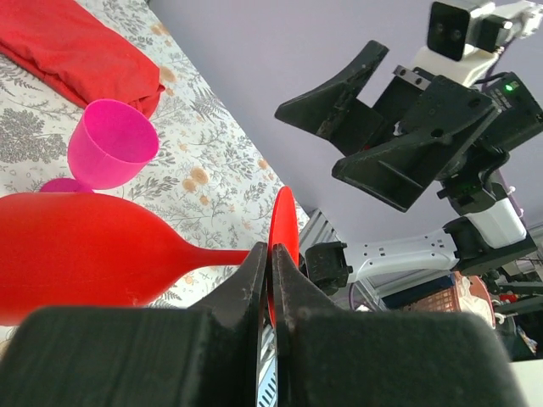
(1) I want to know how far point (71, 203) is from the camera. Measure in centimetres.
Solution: 17.8 cm
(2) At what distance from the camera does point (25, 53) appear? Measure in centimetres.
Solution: 47.8 cm
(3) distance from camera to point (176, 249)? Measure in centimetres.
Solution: 17.8 cm
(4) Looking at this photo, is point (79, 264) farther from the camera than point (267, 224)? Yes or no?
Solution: no
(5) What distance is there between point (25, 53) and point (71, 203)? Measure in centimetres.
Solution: 45.1 cm
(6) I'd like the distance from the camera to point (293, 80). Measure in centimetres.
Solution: 80.9 cm
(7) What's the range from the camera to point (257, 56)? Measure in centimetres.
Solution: 82.0 cm
